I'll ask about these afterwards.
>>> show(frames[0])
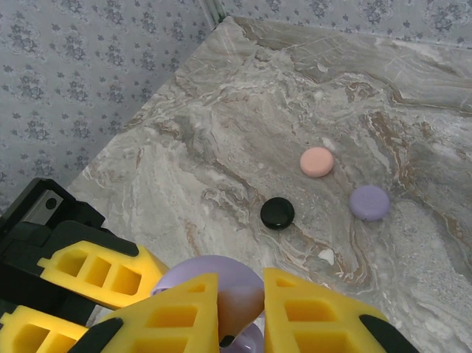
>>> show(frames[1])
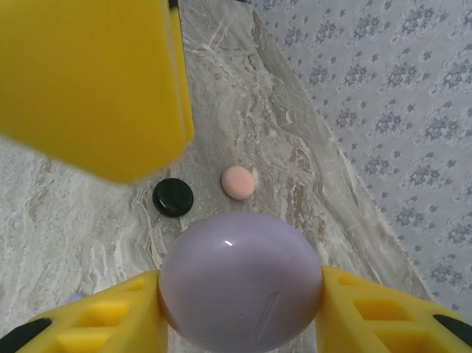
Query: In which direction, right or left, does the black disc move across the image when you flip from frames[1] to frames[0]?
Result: right
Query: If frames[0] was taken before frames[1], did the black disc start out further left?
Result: no
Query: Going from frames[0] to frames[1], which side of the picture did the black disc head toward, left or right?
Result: left
